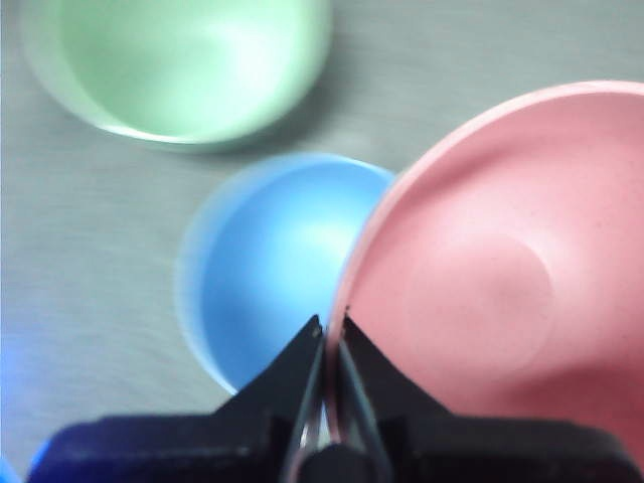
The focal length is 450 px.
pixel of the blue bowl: (273, 267)
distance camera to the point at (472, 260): 17 cm.
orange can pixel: Not visible.
